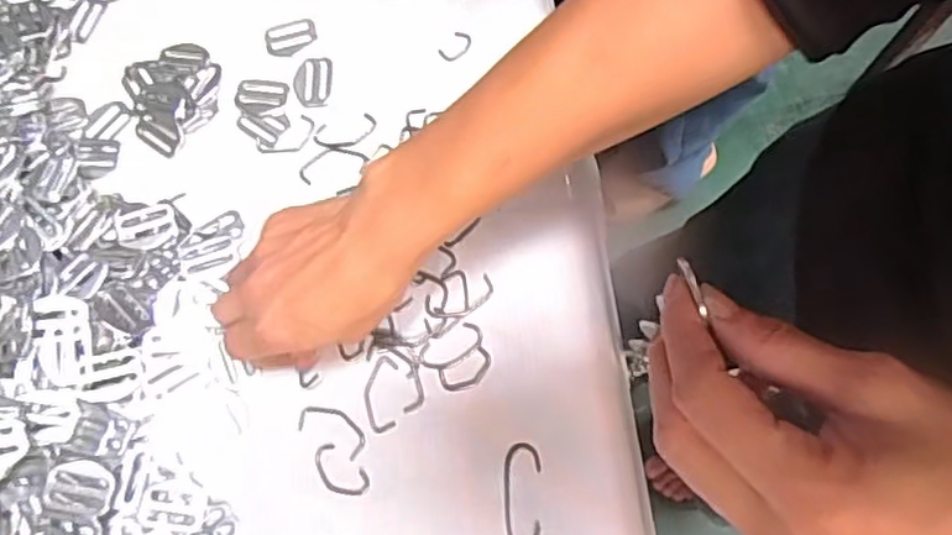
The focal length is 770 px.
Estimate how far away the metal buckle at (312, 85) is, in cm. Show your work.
Endpoints: (312, 58), (312, 107)
Actual size ≈ 3.1 cm
Size in pixels = 107 − 58 = 49 px
Distance = focal length × actual size ÷ size in pixels = 770 × 3.1 ÷ 49 = 48.7 cm
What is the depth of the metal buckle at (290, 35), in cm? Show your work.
Endpoints: (265, 45), (317, 33)
Actual size ≈ 3.4 cm
Size in pixels = √((317 − 265)² + (45 − 33)²) = 53 px
Distance = focal length × actual size ÷ size in pixels = 770 × 3.4 ÷ 53 = 49.4 cm
